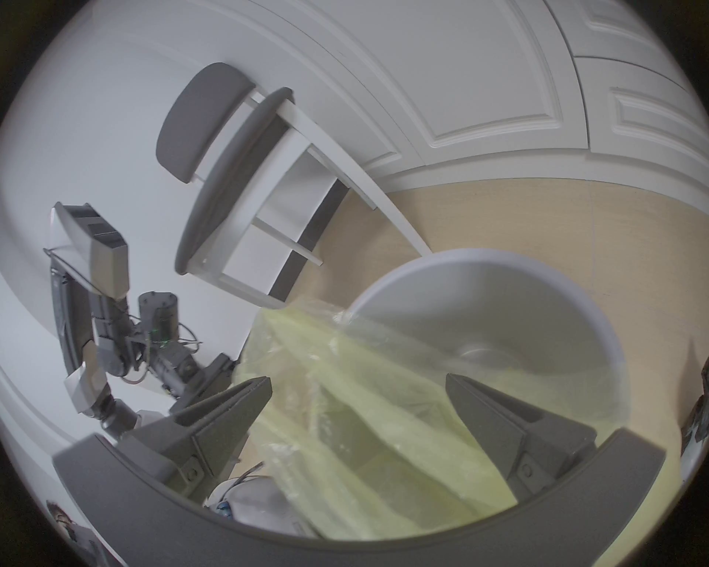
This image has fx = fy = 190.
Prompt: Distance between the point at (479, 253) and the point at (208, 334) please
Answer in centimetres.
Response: approximately 103.8 cm

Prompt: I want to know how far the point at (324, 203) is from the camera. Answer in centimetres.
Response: approximately 93.9 cm

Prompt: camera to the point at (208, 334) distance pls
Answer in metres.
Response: approximately 0.754 m

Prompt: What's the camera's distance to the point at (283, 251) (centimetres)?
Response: approximately 87.7 cm

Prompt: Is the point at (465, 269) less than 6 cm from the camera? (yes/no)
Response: no

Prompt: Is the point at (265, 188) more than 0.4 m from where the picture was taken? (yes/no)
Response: no

